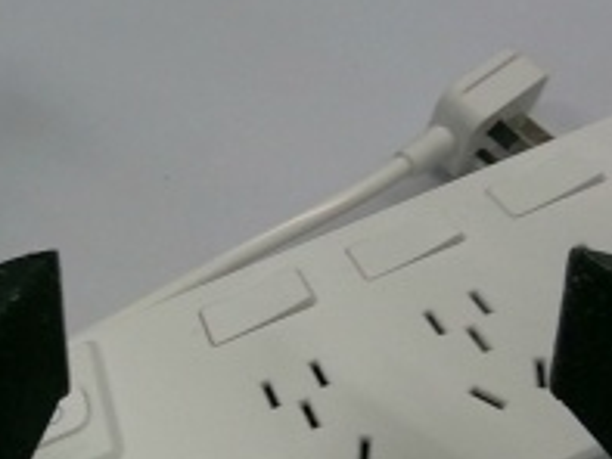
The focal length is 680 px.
**Question:** Based on this photo, what's the distance between the plug @ (495, 103) and the surface at (576, 153), in centimetres? A rough figure will do.
**Answer:** 3 centimeters

**Question:** From this vantage point, how far off is the surface at (69, 4), in centimetres? A rough figure will do.
**Answer:** 39 centimeters

**Question:** Give a pixel on the power strip, and its distance along the optical axis in centimetres.
**Answer:** (461, 383), 16 centimeters

